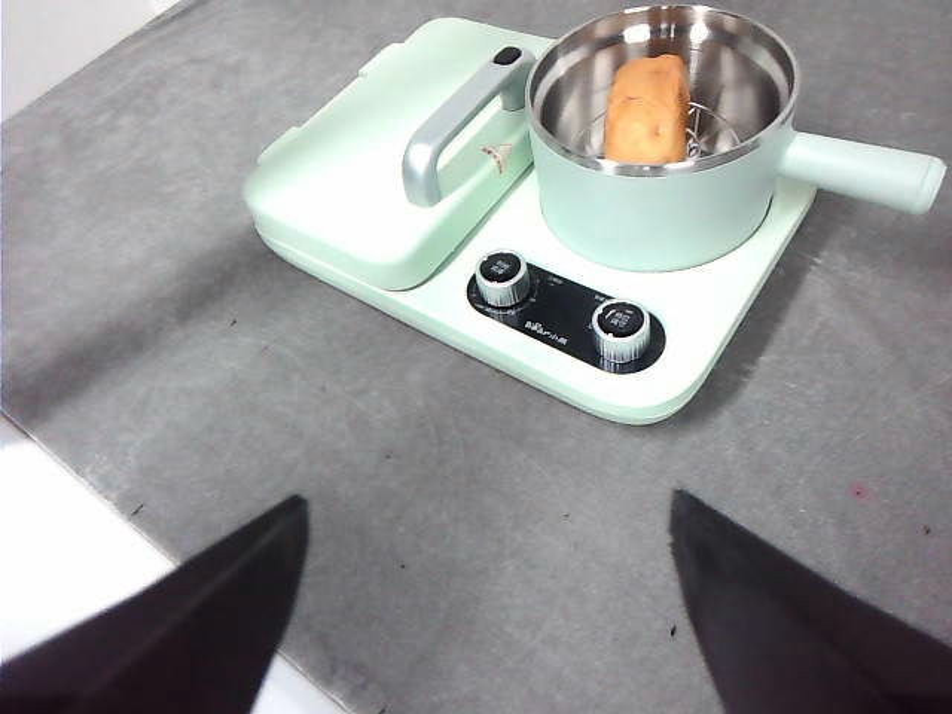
Would the tool's pointing direction hit within 2 in of the steel handle at (x=503, y=75)?
a. No
b. Yes
a
Distance from the jaw tips to the orange-brown potato along the approach axis?
a. 57.7 in
b. 26.3 in
c. 12.0 in
d. 126.5 in
c
Tell me the gap between the fingertips and the lid.
a. 15.1 in
b. 26.8 in
a
Is the orange-brown potato right of the gripper or left of it?
a. left
b. right
b
Looking at this photo, what's the depth of the steel handle at (x=503, y=75)?
a. 5.4 in
b. 31.8 in
c. 17.6 in
d. 9.8 in
c
